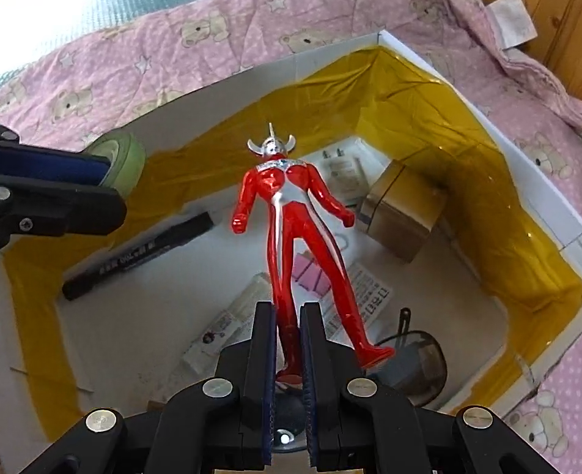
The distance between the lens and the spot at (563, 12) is 29 centimeters.
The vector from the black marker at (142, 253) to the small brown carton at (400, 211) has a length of 19 centimeters.
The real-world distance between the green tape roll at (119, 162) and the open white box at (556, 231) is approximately 23 centimeters.
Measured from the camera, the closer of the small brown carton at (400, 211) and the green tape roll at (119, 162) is the green tape roll.
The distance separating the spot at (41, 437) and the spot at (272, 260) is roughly 15 centimeters.
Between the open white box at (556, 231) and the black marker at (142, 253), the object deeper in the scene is the black marker.
